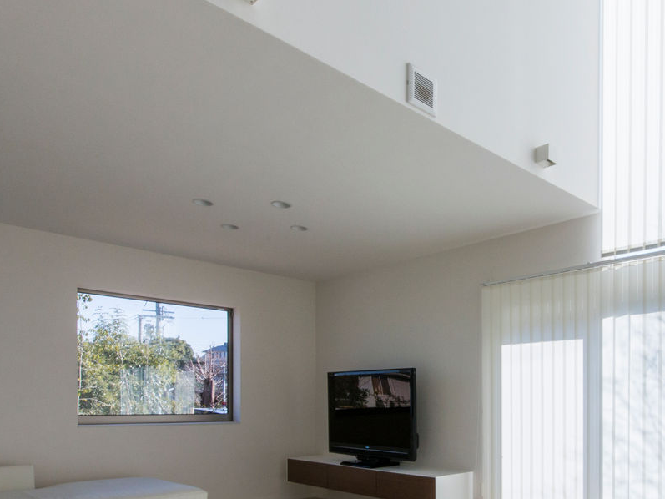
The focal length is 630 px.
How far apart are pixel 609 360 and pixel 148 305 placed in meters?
4.32

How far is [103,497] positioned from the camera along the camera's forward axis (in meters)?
4.71

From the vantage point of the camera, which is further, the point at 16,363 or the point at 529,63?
the point at 16,363

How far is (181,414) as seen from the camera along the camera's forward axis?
648 centimetres

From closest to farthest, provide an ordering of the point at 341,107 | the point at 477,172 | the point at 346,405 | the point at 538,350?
the point at 341,107
the point at 477,172
the point at 538,350
the point at 346,405

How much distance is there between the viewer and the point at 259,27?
2.62m

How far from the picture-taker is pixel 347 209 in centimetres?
478

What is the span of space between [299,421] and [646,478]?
162 inches

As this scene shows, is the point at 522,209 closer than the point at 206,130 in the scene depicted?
No

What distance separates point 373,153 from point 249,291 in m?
3.63

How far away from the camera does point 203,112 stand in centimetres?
336

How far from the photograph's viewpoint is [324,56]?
2.83 metres

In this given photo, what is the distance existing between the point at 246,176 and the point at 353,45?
1481 millimetres

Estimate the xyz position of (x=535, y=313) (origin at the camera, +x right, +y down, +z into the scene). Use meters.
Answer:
(1.63, 0.51, 4.87)

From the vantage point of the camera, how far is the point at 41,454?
5545 mm

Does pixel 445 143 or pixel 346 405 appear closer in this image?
pixel 445 143

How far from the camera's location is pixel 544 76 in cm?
406

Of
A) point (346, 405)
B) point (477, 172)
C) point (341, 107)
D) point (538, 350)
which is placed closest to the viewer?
point (341, 107)

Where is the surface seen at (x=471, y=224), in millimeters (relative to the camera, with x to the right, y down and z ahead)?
(1117, -194, 5004)

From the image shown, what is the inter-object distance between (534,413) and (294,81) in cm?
321

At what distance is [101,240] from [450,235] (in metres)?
3.09

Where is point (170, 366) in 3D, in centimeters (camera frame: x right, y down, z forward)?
(-154, 117, 650)

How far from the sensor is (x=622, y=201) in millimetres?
4313
